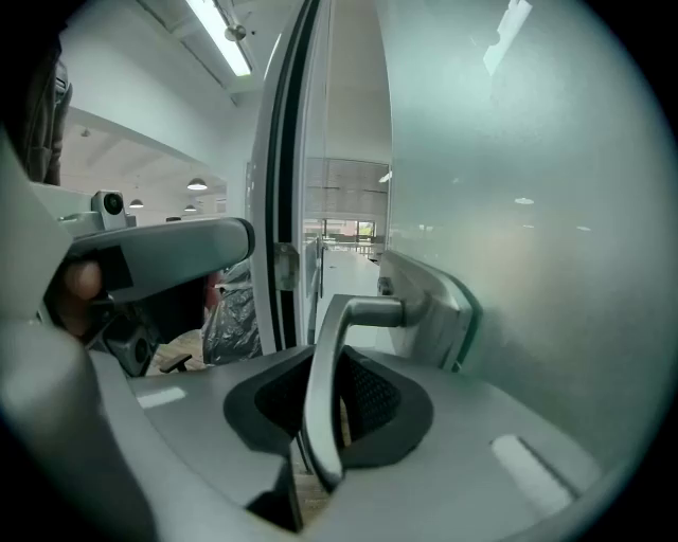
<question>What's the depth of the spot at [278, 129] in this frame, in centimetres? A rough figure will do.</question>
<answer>18</answer>
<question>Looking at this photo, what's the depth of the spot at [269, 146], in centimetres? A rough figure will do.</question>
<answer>18</answer>
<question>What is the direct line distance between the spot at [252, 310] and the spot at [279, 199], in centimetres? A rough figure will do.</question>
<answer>108</answer>
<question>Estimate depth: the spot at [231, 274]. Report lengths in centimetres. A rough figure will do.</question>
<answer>110</answer>
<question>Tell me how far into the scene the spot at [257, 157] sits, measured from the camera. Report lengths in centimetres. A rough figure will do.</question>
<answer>18</answer>
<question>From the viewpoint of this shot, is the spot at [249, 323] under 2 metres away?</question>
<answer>yes</answer>
